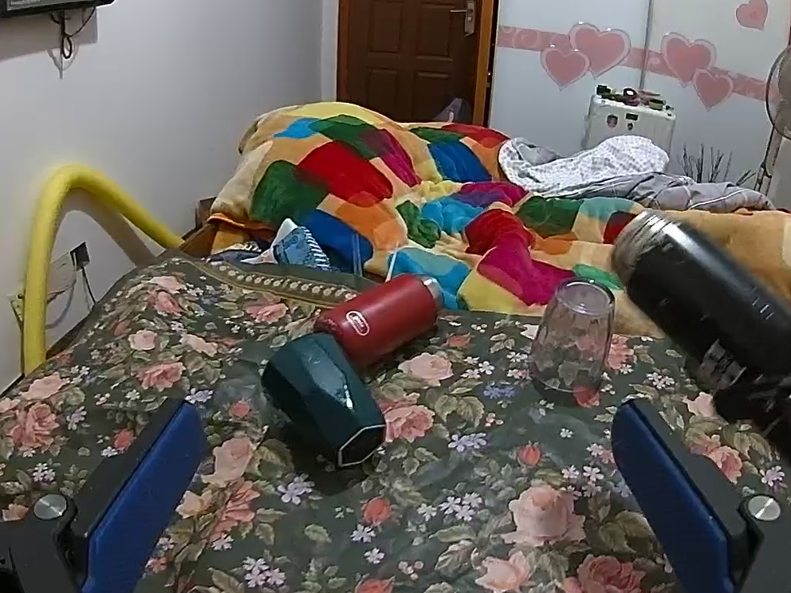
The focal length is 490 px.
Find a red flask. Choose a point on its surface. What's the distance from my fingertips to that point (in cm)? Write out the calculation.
Where the fingertips would meet: pixel (407, 392), depth ≈ 13.1 cm
Red flask: pixel (378, 316), depth ≈ 42.9 cm
Forward = object depth − fingertip depth = 42.9 − 13.1 = 29.8 cm
Right of the fingertips ≈ -2.6 cm
Down from the fingertips ≈ 1.1 cm
Distance = √(forward² + right² + down²) = √(29.8² + (-2.6)² + 1.1²) = 29.9 cm
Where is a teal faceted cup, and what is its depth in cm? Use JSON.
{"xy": [326, 401], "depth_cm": 33.2}
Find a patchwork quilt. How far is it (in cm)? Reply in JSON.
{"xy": [407, 196], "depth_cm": 94.3}
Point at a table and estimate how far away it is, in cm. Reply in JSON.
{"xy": [407, 547], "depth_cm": 28.7}
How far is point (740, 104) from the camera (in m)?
1.873
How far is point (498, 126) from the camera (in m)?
2.250
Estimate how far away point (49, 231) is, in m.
1.011
